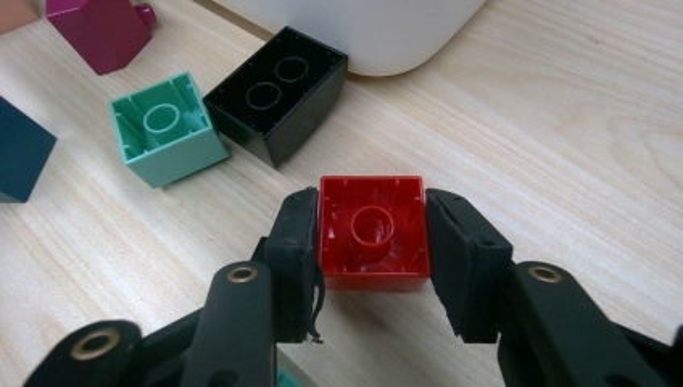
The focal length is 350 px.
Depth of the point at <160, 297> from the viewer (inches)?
5 inches
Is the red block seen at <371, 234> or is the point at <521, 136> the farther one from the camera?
the point at <521, 136>
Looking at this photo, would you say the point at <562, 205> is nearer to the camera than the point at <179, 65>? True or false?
true
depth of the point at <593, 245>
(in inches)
5 inches
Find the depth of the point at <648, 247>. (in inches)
5 inches
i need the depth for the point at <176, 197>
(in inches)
5 inches
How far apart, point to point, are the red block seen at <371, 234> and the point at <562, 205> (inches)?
3 inches
